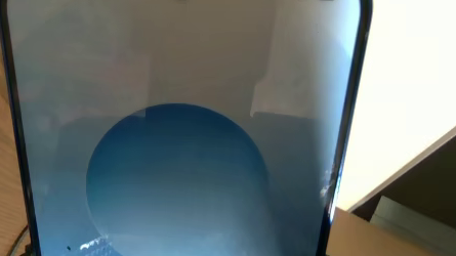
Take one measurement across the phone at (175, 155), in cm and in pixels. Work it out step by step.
Real size ≈ 7.4 cm
Endpoints: (19, 155), (343, 156)
Apparent size = √((343 - 19)² + (156 - 155)²) = 324 px
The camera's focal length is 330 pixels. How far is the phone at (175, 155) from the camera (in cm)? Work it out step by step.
Depth = focal length · real size / apparent size = 330 · 7.4 / 324 = 7.5 cm
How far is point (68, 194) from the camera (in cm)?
7.9
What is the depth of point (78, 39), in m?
0.068
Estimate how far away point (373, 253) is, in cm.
80.4
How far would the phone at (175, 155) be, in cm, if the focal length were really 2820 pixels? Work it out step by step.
Depth = focal length · real size / apparent size = 2820 · 7.4 / 324 = 64.4 cm
